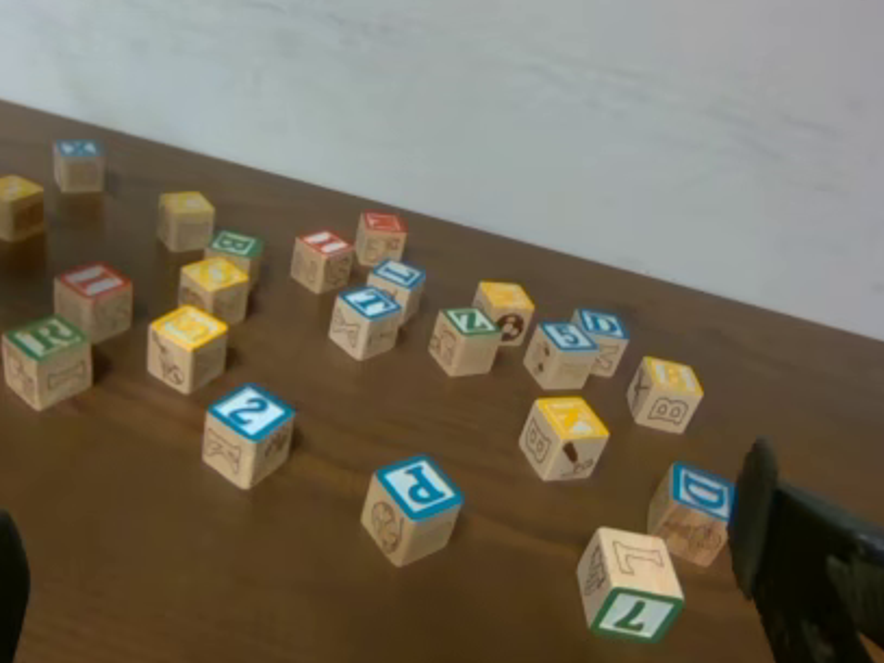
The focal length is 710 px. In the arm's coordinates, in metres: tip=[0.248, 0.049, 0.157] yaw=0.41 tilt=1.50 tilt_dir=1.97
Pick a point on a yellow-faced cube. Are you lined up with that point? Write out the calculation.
Yellow-faced cube: pixel (665, 388)
Spot straight below the gripper: below the image
Error right in the image ≈ 0.199 m
Error up in the image ≈ 0.269 m
Image right, in the arm's axes = (cos(yaw), sin(yaw)) = (cos(0.41), sin(0.41)) = (0.917, 0.399)
Image up, in the arm's axes = (-sin(yaw), cos(yaw)) = (-0.399, 0.917)
Move = error right × image right + error up × image up = 0.199 × (0.917, 0.399) + 0.269 × (-0.399, 0.917) = (0.075, 0.326) m
New position = tip + move = (0.248, 0.049) + (0.075, 0.326) = (0.323, 0.375) m
Length of the move = √(0.075² + 0.326²) = 0.335 m
Lined up (within 0.02 m)? 0.335 ≥ 0.02, so no
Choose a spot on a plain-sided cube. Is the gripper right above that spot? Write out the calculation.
Plain-sided cube: pixel (626, 579)
Spot straight below the gripper: below the image
Error right in the image ≈ 0.130 m
Error up in the image ≈ 0.127 m
Image right, in the arm's axes = (cos(yaw), sin(yaw)) = (cos(0.41), sin(0.41)) = (0.917, 0.399)
Image up, in the arm's axes = (-sin(yaw), cos(yaw)) = (-0.399, 0.917)
Move = error right × image right + error up × image up = 0.130 × (0.917, 0.399) + 0.127 × (-0.399, 0.917) = (0.069, 0.168) m
New position = tip + move = (0.248, 0.049) + (0.069, 0.168) = (0.317, 0.217) m
Length of the move = √(0.069² + 0.168²) = 0.182 m
Lined up (within 0.02 m)? 0.182 ≥ 0.02, so no
